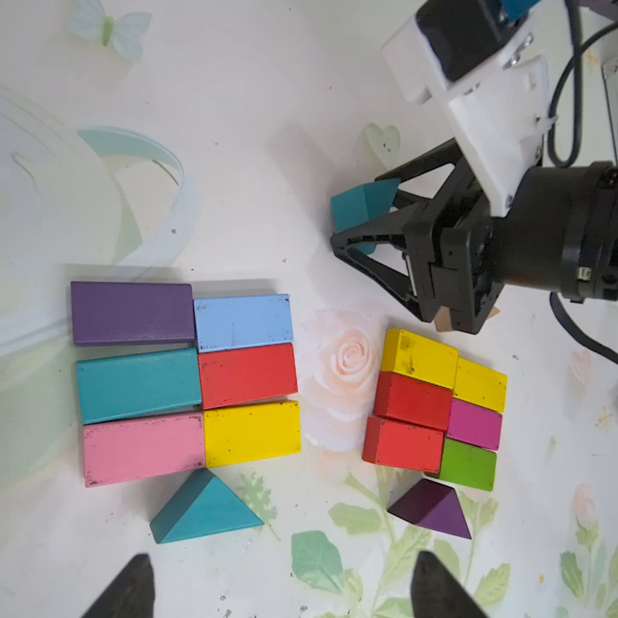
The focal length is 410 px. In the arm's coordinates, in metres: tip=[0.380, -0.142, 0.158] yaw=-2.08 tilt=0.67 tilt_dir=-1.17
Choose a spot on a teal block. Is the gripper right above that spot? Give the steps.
Teal block: pixel (205, 509)
Where the gripper would land: (177, 460)
Error right in the image ≈ 0.012 m
Error up in the image ≈ -0.022 m
Image right, in the arm's axes = (cos(yaw), sin(yaw)) = (cos(-2.08), sin(-2.08)) = (-0.487, -0.873)
Image up, in the arm's axes = (-sin(yaw), cos(yaw)) = (0.873, -0.487)
Move = error right × image right + error up × image up = 0.012 × (-0.487, -0.873) + (-0.022) × (0.873, -0.487) = (-0.025, 0.000) m
Target = tip + move = (0.380, -0.142) + (-0.025, 0.000) = (0.355, -0.142) m
Length of the move = √((-0.025)² + 0.000²) = 0.025 m
Lined up (within 0.02 m)? 0.025 ≥ 0.02, so no
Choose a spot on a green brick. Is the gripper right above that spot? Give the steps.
Green brick: pixel (467, 462)
Where the gripper would land: (177, 460)
Error right in the image ≈ 0.221 m
Error up in the image ≈ -0.023 m
Image right, in the arm's axes = (cos(yaw), sin(yaw)) = (cos(-2.08), sin(-2.08)) = (-0.487, -0.873)
Image up, in the arm's axes = (-sin(yaw), cos(yaw)) = (0.873, -0.487)
Move = error right × image right + error up × image up = 0.221 × (-0.487, -0.873) + (-0.023) × (0.873, -0.487) = (-0.128, -0.182) m
Target = tip + move = (0.380, -0.142) + (-0.128, -0.182) = (0.252, -0.324) m
Length of the move = √((-0.128)² + (-0.182)²) = 0.223 m
Lined up (within 0.02 m)? 0.223 ≥ 0.02, so no
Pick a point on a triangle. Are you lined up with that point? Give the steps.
Triangle: pixel (427, 507)
Where the gripper would land: (177, 460)
Error right in the image ≈ 0.169 m
Error up in the image ≈ -0.045 m
Image right, in the arm's axes = (cos(yaw), sin(yaw)) = (cos(-2.08), sin(-2.08)) = (-0.487, -0.873)
Image up, in the arm's axes = (-sin(yaw), cos(yaw)) = (0.873, -0.487)
Move = error right × image right + error up × image up = 0.169 × (-0.487, -0.873) + (-0.045) × (0.873, -0.487) = (-0.122, -0.126) m
Target = tip + move = (0.380, -0.142) + (-0.122, -0.126) = (0.258, -0.268) m
Length of the move = √((-0.122)² + (-0.126)²) = 0.175 m
Lined up (within 0.02 m)? 0.175 ≥ 0.02, so no
